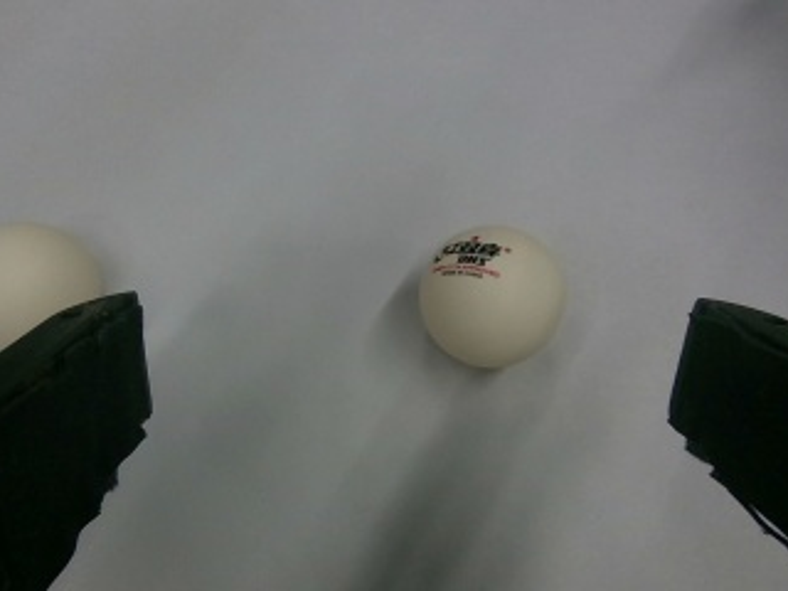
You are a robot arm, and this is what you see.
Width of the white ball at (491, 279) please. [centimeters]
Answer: Roughly 3.6 cm
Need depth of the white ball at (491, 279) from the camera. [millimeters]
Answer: Roughly 135 mm
